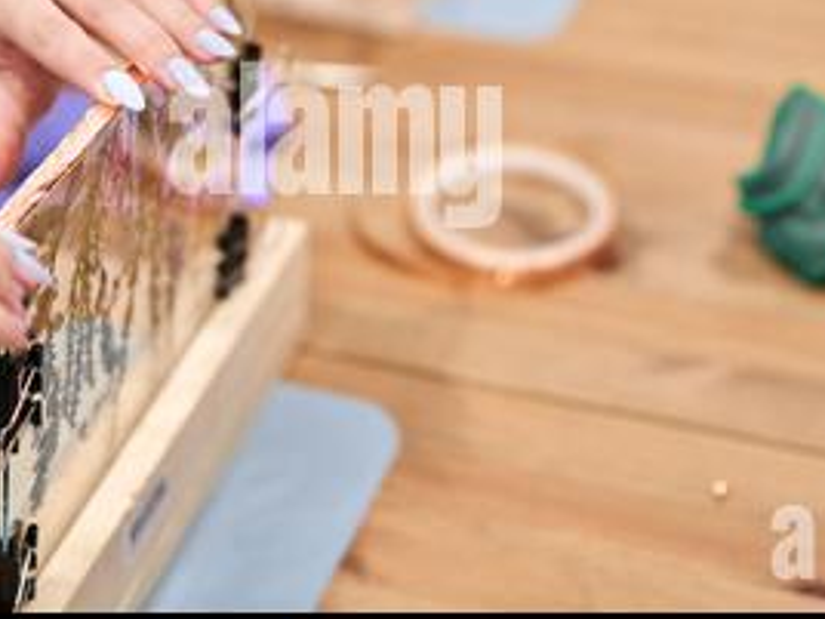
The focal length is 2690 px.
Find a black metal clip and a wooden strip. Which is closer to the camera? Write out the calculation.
Black metal clip: at (10, 395), depth ≈ 78.1 cm
Wooden strip: at (183, 438), depth ≈ 90.3 cm
Compare the depths: 78.1 < 90.3
Answer: black metal clip
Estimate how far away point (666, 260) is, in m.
1.023
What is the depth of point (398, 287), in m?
1.017
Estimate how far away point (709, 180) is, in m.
1.064
